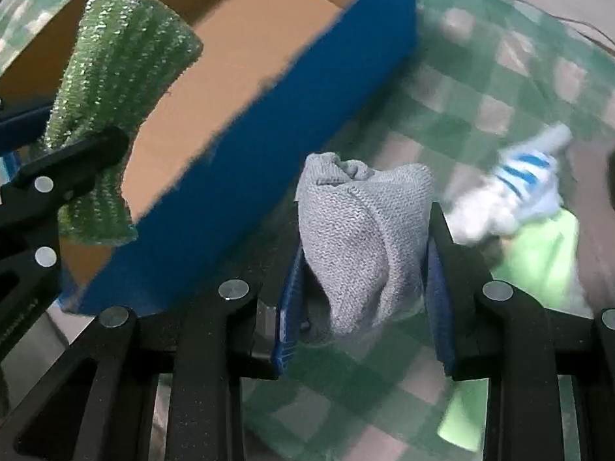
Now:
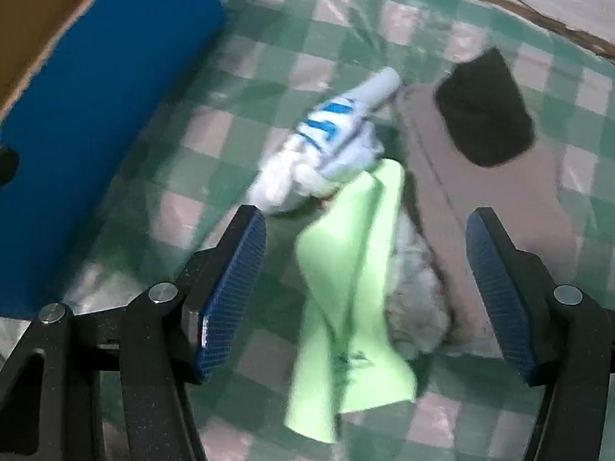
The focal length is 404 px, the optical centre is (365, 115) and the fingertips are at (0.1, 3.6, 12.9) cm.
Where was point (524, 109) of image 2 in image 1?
out of view
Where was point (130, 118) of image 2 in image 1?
[317, 133]
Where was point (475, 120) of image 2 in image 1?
out of view
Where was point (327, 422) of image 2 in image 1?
[477, 433]
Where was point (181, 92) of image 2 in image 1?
[371, 114]
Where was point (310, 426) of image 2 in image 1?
[461, 436]
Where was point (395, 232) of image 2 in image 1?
[568, 275]
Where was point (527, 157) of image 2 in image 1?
out of view
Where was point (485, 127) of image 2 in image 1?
out of view
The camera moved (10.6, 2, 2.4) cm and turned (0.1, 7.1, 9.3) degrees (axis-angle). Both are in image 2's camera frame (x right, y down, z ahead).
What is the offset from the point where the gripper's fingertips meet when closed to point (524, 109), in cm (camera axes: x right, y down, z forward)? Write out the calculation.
In image 1: out of view, so can't triangulate
Depth by eye: about 23.4 cm
Right of the camera: about 9.7 cm
Down from the camera: about -0.3 cm
From the fingertips = (right, down, depth) - fingertips = (9.7, -0.3, 23.4) - (0.1, 3.6, 12.9) = (9.6, -3.9, 10.5) cm
Between the fingers? no
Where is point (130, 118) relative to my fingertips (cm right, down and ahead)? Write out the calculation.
In image 1: (317, 133)
Lens distortion: too large to triangulate
Depth by eye: about 25.7 cm
Right of the camera: about -17.1 cm
Down from the camera: about 0.3 cm
From the fingertips = (right, down, depth) - fingertips = (-17.1, 0.3, 25.7) - (0.1, 3.6, 12.9) = (-17.2, -3.3, 12.8) cm
Between the fingers? no
